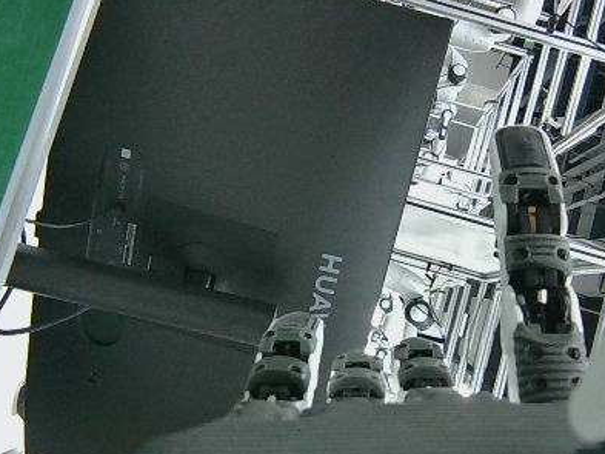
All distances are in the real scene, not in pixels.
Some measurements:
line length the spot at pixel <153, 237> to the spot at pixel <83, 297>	0.097 m
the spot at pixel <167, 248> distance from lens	0.656 m
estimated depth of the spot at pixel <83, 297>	0.578 m
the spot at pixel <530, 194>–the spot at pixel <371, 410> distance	0.107 m
